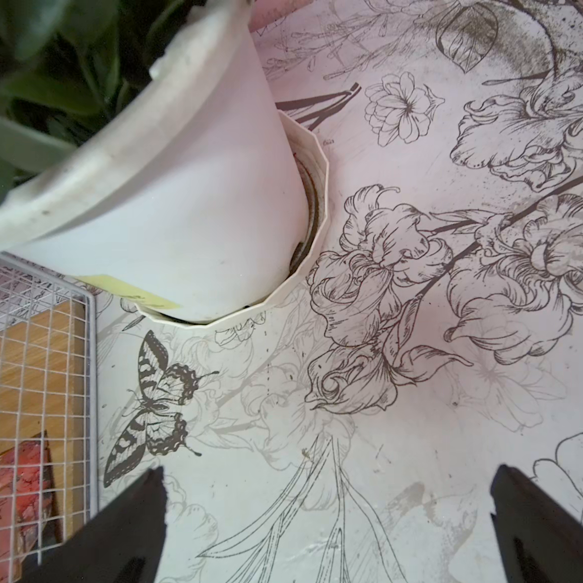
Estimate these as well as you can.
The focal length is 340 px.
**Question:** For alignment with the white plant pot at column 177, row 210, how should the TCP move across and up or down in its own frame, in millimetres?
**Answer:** left: 58, then up: 58

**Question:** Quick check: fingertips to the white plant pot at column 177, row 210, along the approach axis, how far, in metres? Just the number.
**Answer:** 0.07

